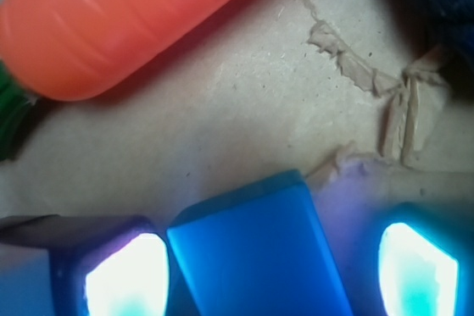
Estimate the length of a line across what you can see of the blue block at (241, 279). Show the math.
Real span: about 3.5 cm
Edge pixels: (194, 297), (329, 249)
Span in pixels = sqrt((329 - 194)^2 + (297 - 249)^2) = 143 px
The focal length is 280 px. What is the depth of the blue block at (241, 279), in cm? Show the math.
Distance = focal length * real span / span in pixels = 280 * 3.5 / 143 = 6.9 cm
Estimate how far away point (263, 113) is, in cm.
8.5
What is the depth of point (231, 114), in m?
0.085
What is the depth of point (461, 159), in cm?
8.6
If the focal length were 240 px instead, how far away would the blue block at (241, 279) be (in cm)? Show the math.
Distance = focal length * real span / span in pixels = 240 * 3.5 / 143 = 5.9 cm
